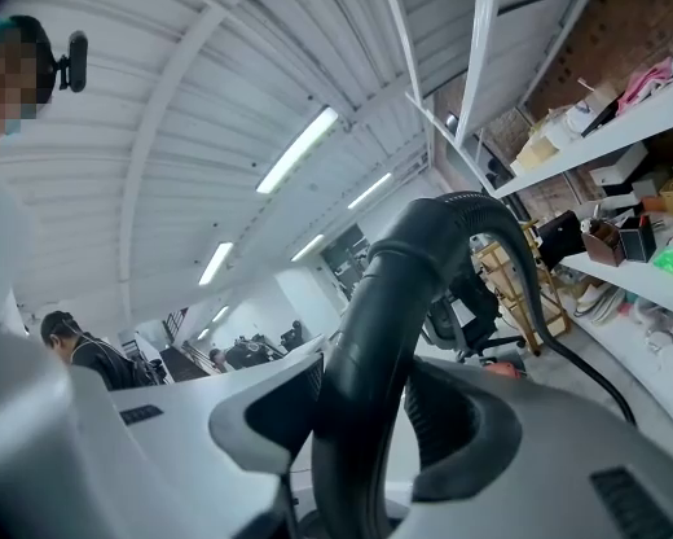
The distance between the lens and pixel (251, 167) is 2.16 m.
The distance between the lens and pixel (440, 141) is 2.89 m.
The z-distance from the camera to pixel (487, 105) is 0.60 m.
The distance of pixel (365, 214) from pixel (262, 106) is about 3.80 m.
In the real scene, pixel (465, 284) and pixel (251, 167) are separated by 2.51 m, point to point.
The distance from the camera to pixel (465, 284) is 0.96 m.
